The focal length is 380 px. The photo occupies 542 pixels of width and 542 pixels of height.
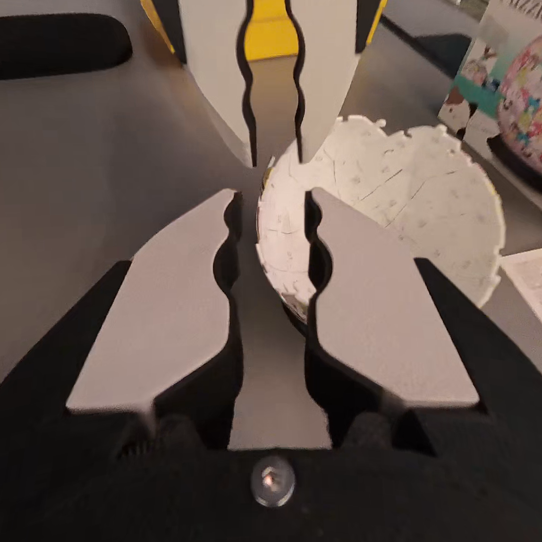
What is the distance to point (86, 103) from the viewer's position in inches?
14.55

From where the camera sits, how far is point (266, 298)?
0.260 metres

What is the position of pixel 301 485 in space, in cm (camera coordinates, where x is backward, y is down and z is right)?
(-5.5, 2.7, 0.4)

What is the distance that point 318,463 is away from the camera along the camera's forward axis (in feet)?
0.185

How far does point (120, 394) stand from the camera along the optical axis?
0.069 m

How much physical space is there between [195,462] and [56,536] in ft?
0.056

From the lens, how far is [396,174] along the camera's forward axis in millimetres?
230

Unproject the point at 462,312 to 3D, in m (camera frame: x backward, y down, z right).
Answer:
(-0.081, 0.008, 0.041)

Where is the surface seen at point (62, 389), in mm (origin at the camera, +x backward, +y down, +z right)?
(-70, 19, -36)

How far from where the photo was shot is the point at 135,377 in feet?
0.235

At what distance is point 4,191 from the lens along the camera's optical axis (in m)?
0.297

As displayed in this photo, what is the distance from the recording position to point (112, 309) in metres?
0.084

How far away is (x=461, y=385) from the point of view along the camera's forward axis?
2.72 inches
